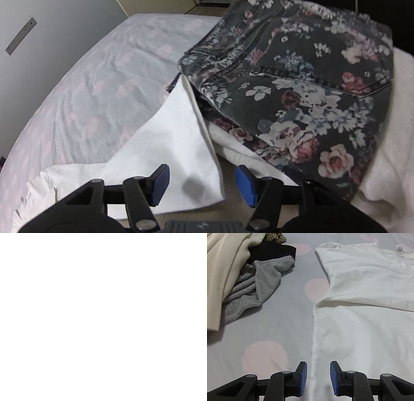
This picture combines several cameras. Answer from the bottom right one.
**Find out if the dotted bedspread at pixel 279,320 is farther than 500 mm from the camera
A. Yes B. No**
B.

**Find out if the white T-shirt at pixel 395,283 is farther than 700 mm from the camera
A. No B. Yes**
A.

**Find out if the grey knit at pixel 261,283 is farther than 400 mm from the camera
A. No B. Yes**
A.

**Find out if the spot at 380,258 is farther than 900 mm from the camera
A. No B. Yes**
A.

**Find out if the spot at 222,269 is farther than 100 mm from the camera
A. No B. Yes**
B.

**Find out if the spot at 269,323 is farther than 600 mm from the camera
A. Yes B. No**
B.

